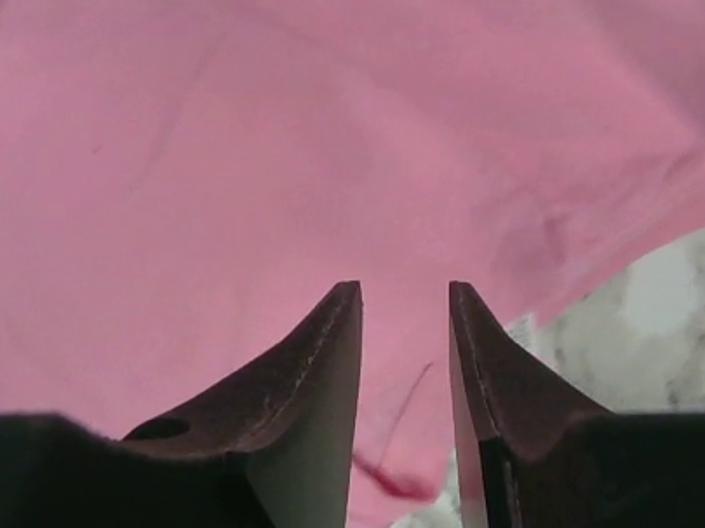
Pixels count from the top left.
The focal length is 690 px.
Input: Please identify which of pixel (373,218) and pixel (340,424) is nearest the camera.
Output: pixel (340,424)
Input: Work out how far pixel (345,14) is from the camera's viewpoint.
Output: approx. 7.4 inches
Input: Tell me the distance from the viewpoint to pixel (382,115).
Output: approx. 8.0 inches
Input: Distance of pixel (213,356) from the lens?
Output: approx. 9.4 inches
